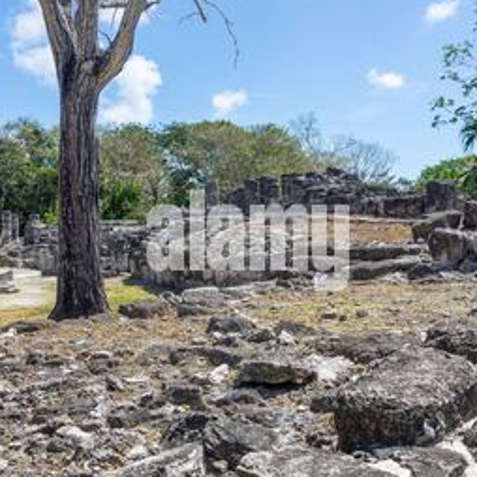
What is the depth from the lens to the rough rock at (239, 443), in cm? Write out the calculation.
Edges: (202, 442), (276, 442)
Real span across the view ≈ 27.3 cm
Span in the image = 276 − 202 = 74 px
Focal length ≈ 710 px
Distance = focal length × real span ÷ span in the image = 710 × 27.3 ÷ 74 = 261.9 cm
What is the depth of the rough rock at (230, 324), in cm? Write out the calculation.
Edges: (206, 324), (255, 325)
Real span across the view ≈ 34.8 cm
Span in the image = √((255 − 206)² + (325 − 324)²) = 49 px
Distance = focal length × real span ÷ span in the image = 710 × 34.8 ÷ 49 = 504.2 cm
